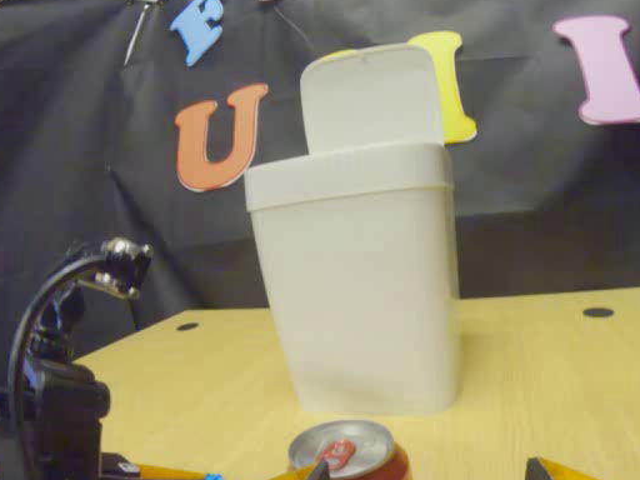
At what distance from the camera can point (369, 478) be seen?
0.479 ft

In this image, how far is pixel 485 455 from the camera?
0.887 ft

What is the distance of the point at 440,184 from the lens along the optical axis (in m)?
0.352

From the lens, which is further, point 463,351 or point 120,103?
point 120,103

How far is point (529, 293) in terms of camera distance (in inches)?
27.97

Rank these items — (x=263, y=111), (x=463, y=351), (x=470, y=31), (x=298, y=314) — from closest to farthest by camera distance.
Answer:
(x=298, y=314), (x=463, y=351), (x=470, y=31), (x=263, y=111)

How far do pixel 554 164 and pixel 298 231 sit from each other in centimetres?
55.0

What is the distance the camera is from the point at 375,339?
380 millimetres

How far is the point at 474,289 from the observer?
2.489 ft

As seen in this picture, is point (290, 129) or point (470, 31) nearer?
point (470, 31)

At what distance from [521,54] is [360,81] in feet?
1.377

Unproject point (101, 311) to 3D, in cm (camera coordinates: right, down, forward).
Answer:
(-69.3, 21.0, 108.3)

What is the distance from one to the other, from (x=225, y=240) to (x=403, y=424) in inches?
30.26

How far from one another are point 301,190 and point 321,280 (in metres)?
0.100

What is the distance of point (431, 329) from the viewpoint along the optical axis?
1.193 ft

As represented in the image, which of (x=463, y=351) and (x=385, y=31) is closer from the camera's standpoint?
(x=463, y=351)

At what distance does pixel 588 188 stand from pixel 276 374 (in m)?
0.666

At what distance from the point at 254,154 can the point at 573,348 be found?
85.0 centimetres

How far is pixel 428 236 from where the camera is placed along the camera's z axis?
353 mm

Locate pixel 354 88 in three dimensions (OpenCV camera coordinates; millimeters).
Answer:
(35, -243, 526)

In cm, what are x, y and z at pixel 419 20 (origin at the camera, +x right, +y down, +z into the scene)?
(18.1, -58.9, 77.9)

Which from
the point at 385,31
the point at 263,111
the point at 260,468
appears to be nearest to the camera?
the point at 260,468

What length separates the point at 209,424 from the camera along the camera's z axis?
1.393 feet
